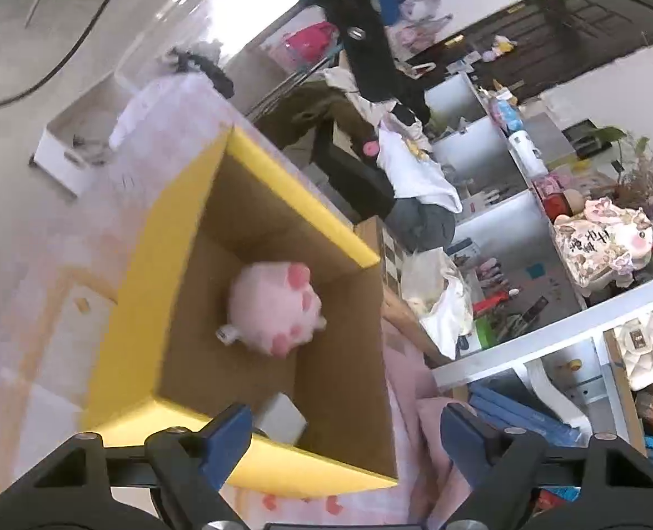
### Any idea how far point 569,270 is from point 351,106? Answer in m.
0.560 metres

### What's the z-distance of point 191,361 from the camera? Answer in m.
0.328 metres

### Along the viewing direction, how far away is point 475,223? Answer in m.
0.942 metres

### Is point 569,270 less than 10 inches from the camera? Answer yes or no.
no

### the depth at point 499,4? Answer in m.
2.076 metres

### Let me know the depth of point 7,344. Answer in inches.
8.3 inches

